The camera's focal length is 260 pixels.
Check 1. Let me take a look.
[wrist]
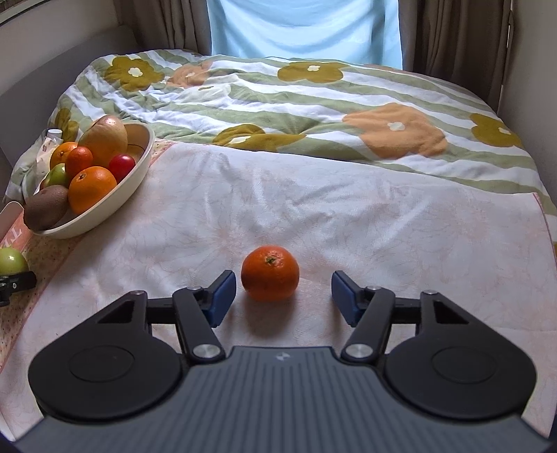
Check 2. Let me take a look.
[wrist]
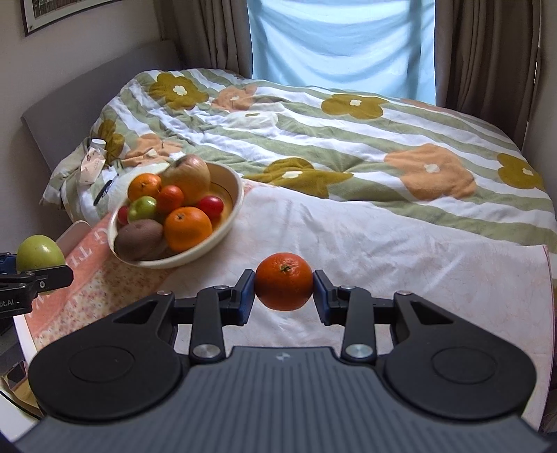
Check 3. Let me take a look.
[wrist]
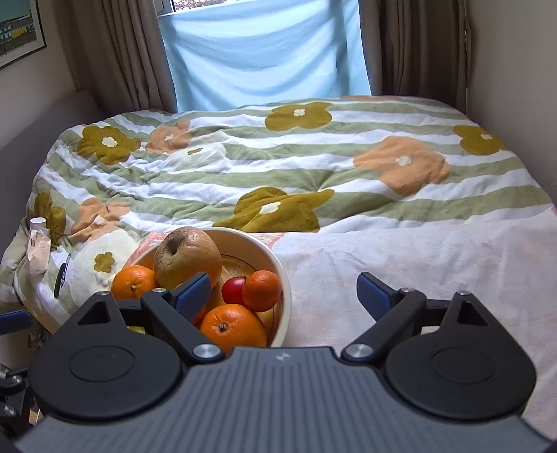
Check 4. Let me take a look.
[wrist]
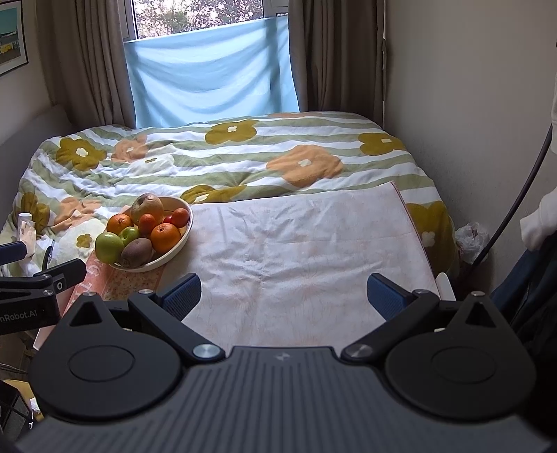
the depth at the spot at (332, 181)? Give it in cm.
About 91.2 centimeters.
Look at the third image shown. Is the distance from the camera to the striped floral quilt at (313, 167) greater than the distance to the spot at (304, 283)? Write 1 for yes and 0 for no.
1
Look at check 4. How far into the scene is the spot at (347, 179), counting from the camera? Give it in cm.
About 90.2 centimeters.
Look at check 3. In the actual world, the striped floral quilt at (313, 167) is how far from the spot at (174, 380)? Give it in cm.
About 71.8 centimeters.
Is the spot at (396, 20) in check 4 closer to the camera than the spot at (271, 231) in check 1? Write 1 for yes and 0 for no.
0
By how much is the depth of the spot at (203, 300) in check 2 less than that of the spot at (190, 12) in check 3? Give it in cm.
94.8 centimeters.
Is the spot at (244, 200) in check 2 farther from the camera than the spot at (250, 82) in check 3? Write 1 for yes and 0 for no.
0
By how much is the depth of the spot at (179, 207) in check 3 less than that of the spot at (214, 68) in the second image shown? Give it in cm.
72.7 centimeters.
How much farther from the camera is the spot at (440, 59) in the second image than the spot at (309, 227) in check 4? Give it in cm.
45.4 centimeters.
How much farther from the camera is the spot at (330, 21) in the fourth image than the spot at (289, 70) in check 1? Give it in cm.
22.8 centimeters.
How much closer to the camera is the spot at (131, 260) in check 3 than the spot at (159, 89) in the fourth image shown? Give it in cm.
115.6 centimeters.
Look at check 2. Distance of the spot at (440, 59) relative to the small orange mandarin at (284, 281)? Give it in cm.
About 138.2 centimeters.
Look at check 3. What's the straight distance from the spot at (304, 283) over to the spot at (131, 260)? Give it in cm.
About 23.5 centimeters.
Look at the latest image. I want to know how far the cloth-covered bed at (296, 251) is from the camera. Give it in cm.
About 43.4 centimeters.
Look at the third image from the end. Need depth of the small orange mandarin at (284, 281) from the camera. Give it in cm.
About 12.5 centimeters.
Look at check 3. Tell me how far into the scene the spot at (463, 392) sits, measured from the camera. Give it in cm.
About 3.5 centimeters.
